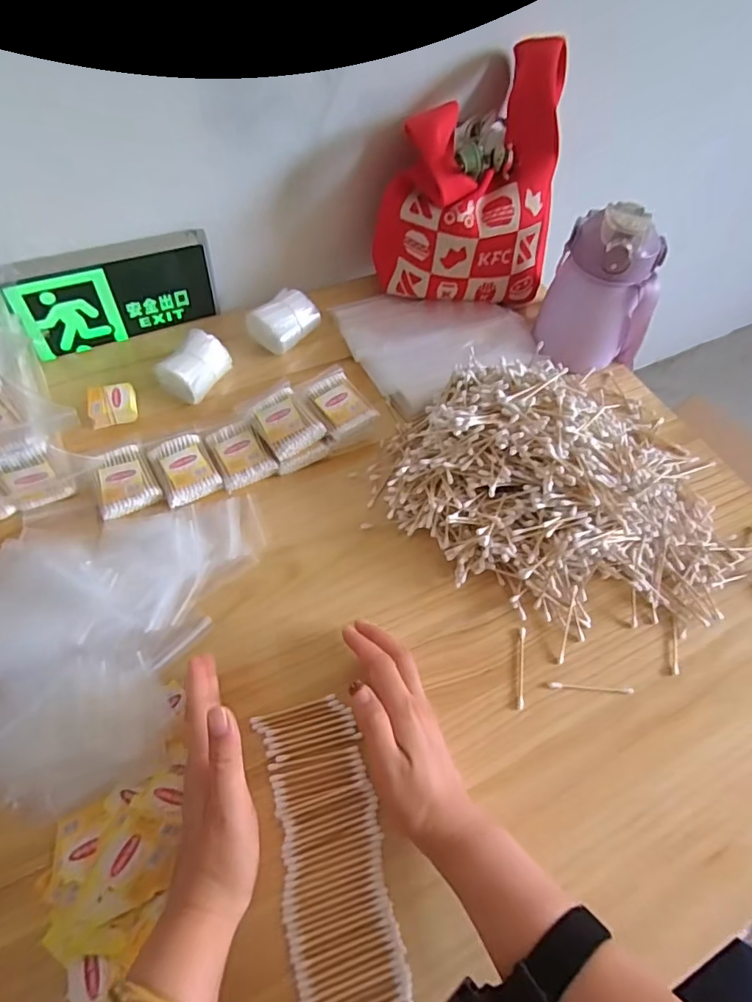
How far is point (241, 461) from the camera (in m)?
0.559
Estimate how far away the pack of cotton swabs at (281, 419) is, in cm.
57.6
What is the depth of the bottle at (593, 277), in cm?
63.0
